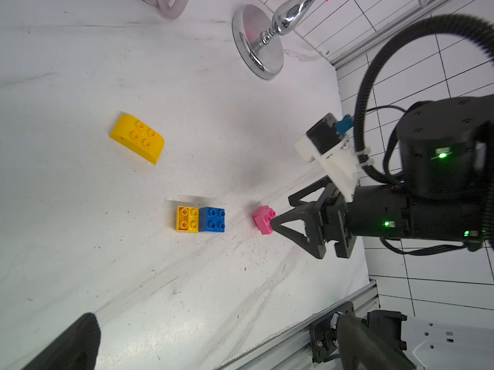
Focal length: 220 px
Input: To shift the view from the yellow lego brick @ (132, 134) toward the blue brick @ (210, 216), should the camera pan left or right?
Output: right
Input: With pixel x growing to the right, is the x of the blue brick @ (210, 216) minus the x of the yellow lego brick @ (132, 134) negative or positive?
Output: positive
